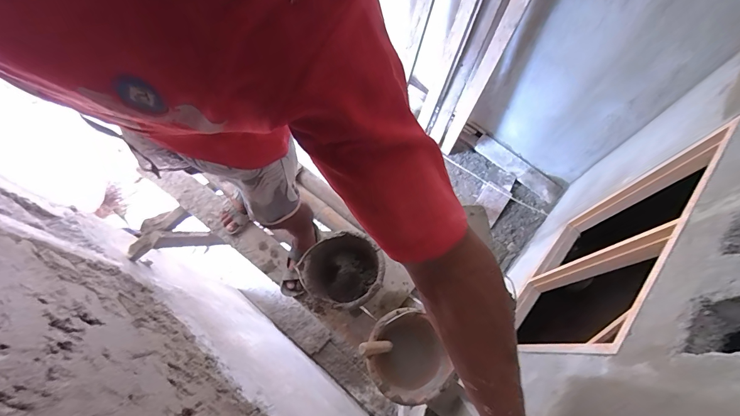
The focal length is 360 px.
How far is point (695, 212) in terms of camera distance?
1.255 metres

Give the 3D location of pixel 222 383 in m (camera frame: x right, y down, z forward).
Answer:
(-0.407, 0.483, 0.984)

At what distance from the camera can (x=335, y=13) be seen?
175 mm

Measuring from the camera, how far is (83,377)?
1.819ft

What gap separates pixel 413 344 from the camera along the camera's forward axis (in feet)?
3.541

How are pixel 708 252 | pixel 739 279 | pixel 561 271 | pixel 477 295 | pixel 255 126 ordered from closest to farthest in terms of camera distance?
pixel 255 126
pixel 477 295
pixel 739 279
pixel 708 252
pixel 561 271

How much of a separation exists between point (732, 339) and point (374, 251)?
97.1 cm

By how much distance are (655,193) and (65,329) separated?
2.650m

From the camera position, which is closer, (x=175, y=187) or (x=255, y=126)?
(x=255, y=126)

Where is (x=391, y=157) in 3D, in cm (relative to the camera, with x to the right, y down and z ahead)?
(1.4, -3.3, 23.6)

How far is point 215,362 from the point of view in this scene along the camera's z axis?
1.079 meters

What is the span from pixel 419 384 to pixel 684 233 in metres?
1.000

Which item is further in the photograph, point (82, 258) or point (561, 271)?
point (561, 271)

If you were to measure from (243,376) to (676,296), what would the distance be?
135.0 cm

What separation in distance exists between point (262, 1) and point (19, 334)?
656 mm

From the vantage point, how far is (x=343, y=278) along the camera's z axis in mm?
1189

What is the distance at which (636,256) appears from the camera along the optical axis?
63.41 inches

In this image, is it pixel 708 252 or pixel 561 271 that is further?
pixel 561 271

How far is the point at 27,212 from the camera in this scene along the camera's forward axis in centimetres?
98.7

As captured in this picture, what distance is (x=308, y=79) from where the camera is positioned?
0.185 meters

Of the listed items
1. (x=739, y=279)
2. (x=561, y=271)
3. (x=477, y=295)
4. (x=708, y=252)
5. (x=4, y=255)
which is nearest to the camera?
(x=477, y=295)

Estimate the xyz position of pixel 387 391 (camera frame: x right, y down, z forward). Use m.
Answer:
(0.050, 0.527, 1.026)

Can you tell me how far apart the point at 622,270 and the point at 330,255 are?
1503 mm
